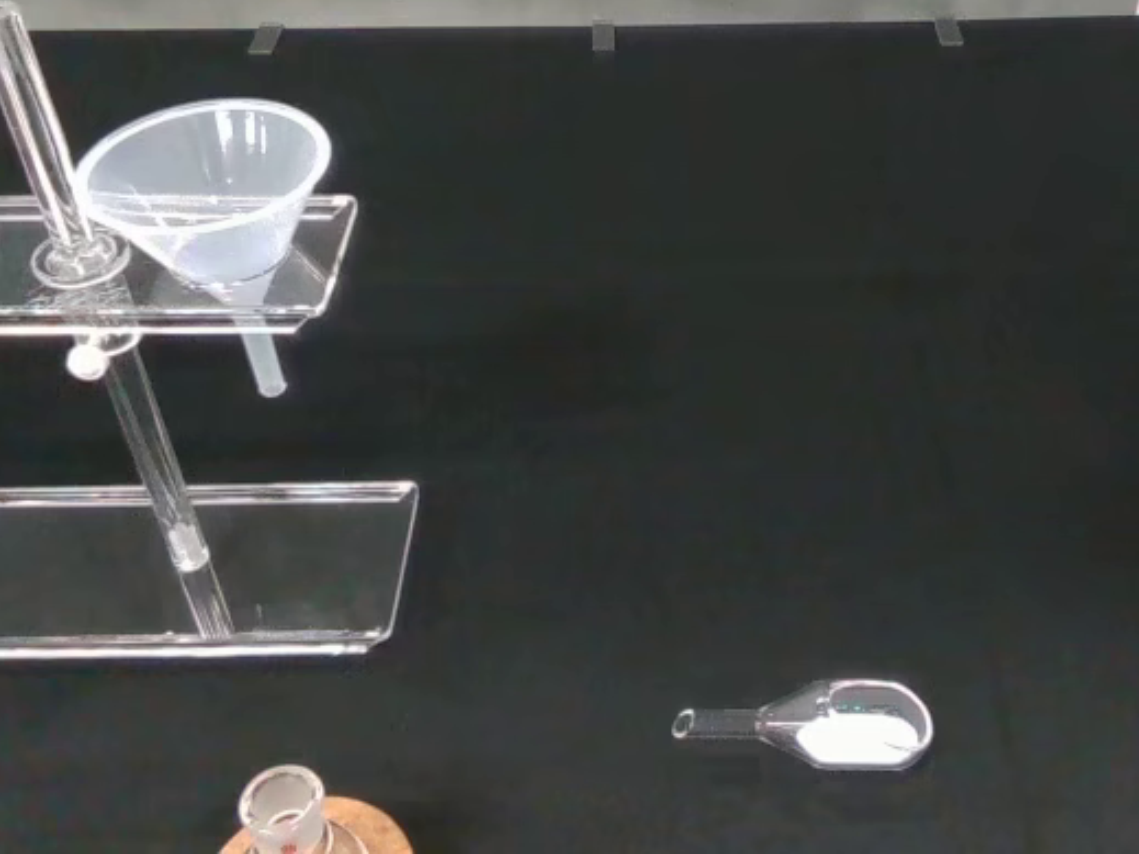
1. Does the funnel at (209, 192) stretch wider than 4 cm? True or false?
True
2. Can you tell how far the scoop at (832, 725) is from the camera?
About 56.0 cm.
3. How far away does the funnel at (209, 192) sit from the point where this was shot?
It's 51.6 cm away.
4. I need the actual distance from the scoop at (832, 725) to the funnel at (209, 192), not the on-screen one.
Roughly 32.9 cm in a straight line.
